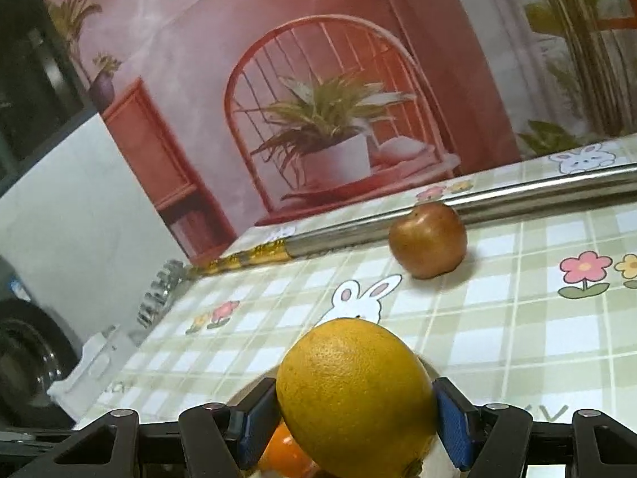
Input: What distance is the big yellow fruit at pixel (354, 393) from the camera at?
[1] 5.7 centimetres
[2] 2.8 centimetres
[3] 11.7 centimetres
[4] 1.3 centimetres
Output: 3
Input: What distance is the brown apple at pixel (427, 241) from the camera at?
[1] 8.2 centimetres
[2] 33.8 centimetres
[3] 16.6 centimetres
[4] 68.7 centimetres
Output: 2
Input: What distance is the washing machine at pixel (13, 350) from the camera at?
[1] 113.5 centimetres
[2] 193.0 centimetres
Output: 1
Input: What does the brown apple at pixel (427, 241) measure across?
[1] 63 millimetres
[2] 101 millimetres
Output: 1
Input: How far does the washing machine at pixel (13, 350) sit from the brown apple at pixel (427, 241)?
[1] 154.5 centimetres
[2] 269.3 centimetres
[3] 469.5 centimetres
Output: 1
